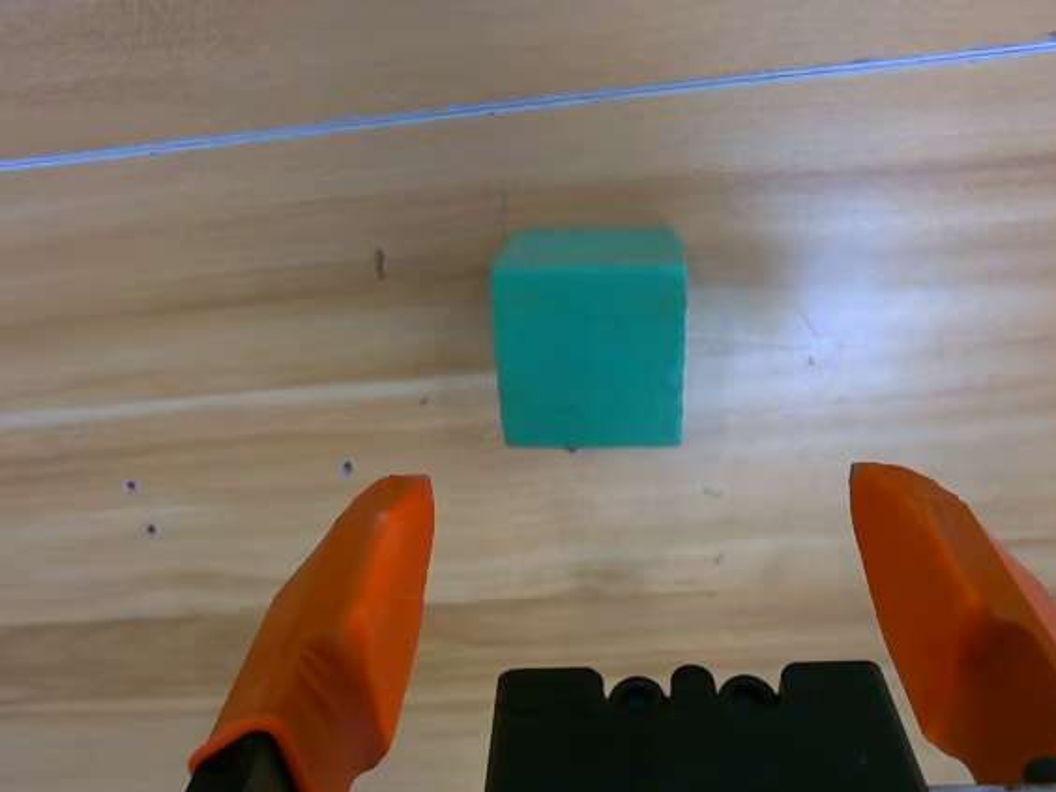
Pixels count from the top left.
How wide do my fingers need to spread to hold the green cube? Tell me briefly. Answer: 1.6 inches wide.
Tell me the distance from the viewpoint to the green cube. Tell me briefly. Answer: 6.0 inches.
